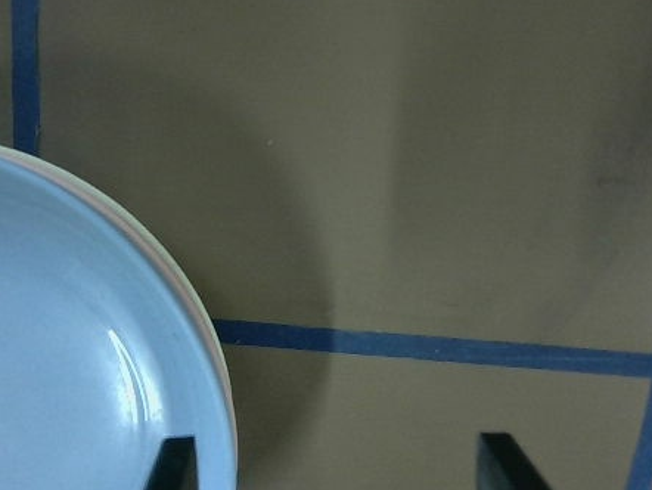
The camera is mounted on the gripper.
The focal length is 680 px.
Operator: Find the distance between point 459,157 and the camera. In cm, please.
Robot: It's 26.5 centimeters away.
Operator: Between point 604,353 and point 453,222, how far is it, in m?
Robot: That's roughly 0.081 meters.
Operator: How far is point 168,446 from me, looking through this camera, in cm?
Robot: Its depth is about 14.7 centimeters.
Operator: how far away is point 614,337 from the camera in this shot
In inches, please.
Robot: Approximately 11.0 inches.
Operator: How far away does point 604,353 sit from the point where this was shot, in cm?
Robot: Close to 28.2 centimeters.
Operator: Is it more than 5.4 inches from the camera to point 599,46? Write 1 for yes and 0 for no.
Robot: 1
